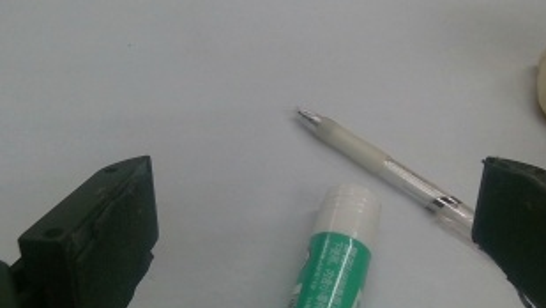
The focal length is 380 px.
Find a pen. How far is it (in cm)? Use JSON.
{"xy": [382, 167], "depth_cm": 19.3}
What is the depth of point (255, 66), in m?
0.22
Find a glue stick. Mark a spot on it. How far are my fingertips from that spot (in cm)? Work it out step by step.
Where the fingertips would meet: pixel (310, 191), depth: about 11.2 cm
Glue stick: pixel (329, 294), depth: about 13.2 cm
Forward = object depth - fingertip depth = 13.2 - 11.2 = 2.0 cm
Right of the fingertips: about 0.9 cm
Down from the fingertips: about 3.7 cm
Total distance = sqrt(forward^2 + right^2 + down^2) = sqrt(2.0^2 + 0.9^2 + 3.7^2) = 4.3 cm
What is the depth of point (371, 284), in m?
0.16
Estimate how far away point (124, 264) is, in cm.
8.1
